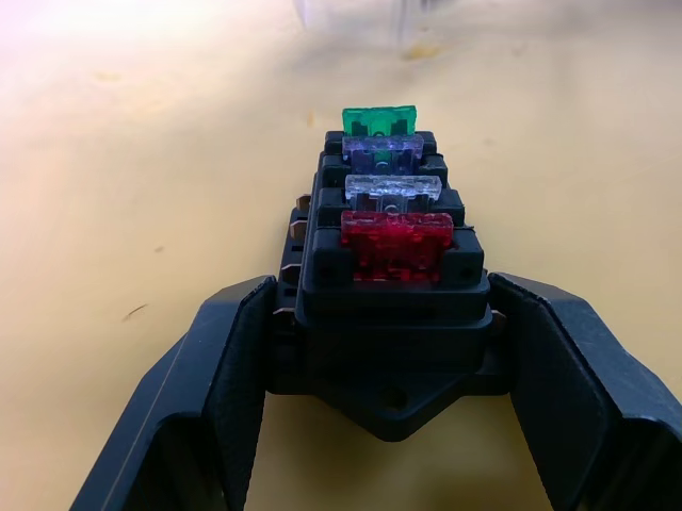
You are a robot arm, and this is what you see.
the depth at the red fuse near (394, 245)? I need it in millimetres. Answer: 76 mm.
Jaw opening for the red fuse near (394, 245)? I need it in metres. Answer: 0.012 m.
